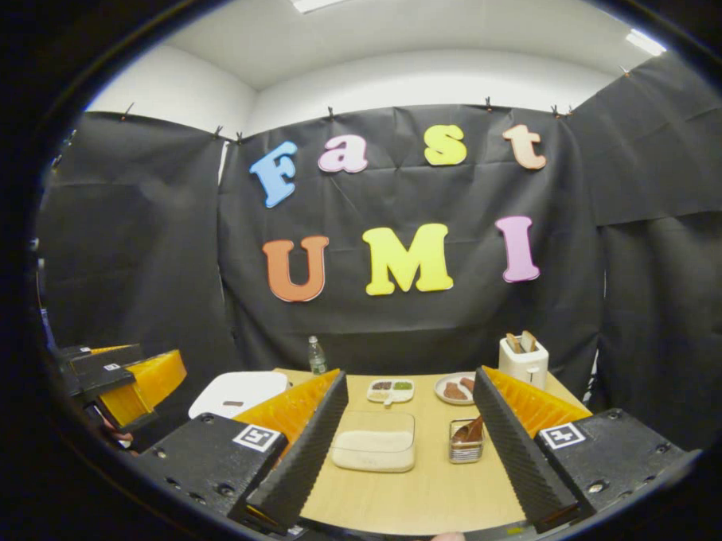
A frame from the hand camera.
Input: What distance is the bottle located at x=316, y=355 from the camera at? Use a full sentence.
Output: The bottle located at x=316, y=355 has a depth from the camera of 869 mm.
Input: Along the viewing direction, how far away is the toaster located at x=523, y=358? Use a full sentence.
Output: The camera sees the toaster located at x=523, y=358 at a depth of 567 mm.
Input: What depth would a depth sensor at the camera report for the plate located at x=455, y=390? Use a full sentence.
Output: Seen from the camera, the plate located at x=455, y=390 lies at a depth of 698 mm.
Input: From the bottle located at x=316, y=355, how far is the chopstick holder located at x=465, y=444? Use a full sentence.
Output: The segment joining the bottle located at x=316, y=355 and the chopstick holder located at x=465, y=444 has a length of 618 mm.
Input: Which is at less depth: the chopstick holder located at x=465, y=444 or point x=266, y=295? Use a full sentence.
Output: Between the chopstick holder located at x=465, y=444 and point x=266, y=295, the lens is nearest to the chopstick holder located at x=465, y=444.
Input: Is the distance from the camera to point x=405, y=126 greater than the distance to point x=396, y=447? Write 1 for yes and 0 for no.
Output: 1
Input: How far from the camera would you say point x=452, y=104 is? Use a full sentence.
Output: The camera is separated from point x=452, y=104 by 978 mm.
